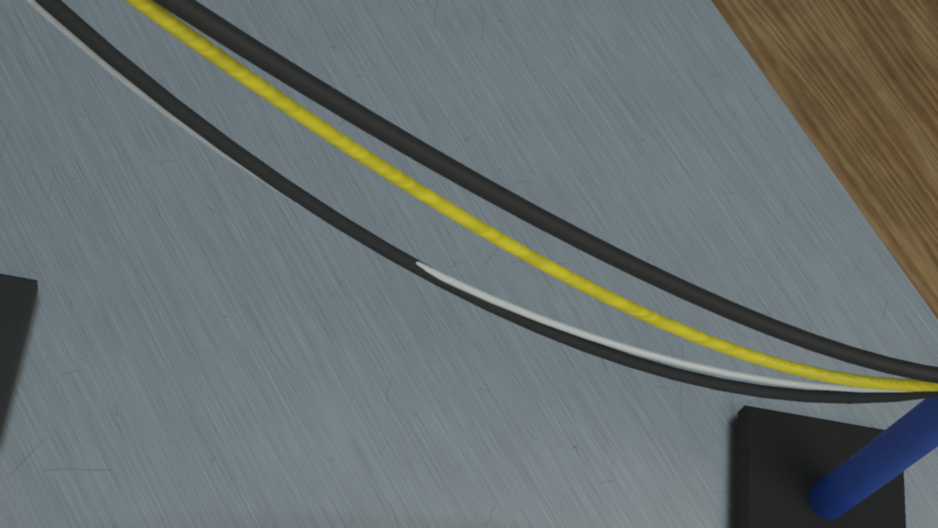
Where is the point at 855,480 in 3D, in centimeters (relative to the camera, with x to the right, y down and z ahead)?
(19.8, 11.1, 77.9)

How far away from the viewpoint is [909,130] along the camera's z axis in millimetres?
2115

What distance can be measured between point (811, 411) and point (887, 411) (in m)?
0.05

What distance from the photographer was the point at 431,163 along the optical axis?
0.56 metres

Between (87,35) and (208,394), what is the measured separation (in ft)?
1.07

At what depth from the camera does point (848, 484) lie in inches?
30.90

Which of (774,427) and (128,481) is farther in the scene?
(774,427)

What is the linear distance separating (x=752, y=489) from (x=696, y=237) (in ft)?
0.53

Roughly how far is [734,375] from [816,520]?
0.17 m

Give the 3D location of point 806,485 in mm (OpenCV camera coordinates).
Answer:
(184, 120, 831)

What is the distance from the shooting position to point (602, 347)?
686 millimetres

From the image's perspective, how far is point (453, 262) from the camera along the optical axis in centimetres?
86.4

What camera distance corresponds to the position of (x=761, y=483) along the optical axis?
2.708 feet

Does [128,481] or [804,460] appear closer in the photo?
[128,481]

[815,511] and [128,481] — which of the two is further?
[815,511]

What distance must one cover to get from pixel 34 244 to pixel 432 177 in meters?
0.23

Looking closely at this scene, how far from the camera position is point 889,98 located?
83.98 inches

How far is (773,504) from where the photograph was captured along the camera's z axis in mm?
821

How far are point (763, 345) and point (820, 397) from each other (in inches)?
6.92

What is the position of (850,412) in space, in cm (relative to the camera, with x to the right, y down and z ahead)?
(21.9, 8.5, 87.4)

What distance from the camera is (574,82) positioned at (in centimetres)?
93.7
